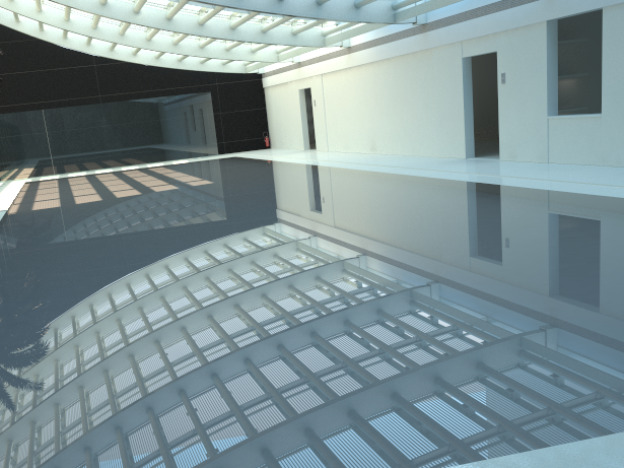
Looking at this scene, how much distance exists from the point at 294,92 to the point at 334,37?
8559mm

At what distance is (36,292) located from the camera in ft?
31.6

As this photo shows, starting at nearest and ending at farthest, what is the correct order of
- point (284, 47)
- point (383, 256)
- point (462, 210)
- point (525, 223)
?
point (383, 256) < point (525, 223) < point (462, 210) < point (284, 47)

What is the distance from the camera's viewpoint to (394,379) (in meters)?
5.24

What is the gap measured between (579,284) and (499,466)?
3.81 meters

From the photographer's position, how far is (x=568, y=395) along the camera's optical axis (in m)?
4.65

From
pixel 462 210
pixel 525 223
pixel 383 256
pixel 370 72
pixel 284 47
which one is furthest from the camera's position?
pixel 284 47

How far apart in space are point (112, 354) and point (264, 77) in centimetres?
3543

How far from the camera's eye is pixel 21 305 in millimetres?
8968

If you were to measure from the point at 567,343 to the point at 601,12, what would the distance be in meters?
16.1

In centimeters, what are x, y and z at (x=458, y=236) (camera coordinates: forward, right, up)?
(1054, 169, -4)

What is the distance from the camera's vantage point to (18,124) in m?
37.7

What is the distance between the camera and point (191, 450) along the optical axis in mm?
4361

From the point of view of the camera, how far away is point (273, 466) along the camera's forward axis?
4042 mm

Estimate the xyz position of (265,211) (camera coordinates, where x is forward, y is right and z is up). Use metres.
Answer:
(15.46, -0.80, 0.35)

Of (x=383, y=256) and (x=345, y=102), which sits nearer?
(x=383, y=256)

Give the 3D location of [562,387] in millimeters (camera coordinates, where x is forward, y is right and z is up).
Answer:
(4792, 1366, -828)

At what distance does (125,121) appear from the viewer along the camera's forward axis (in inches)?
1528

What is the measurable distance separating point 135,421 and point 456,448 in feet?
6.17

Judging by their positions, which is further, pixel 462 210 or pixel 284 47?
pixel 284 47

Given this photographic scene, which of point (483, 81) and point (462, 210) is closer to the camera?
point (462, 210)

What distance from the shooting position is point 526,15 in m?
18.8

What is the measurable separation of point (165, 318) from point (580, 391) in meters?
3.98
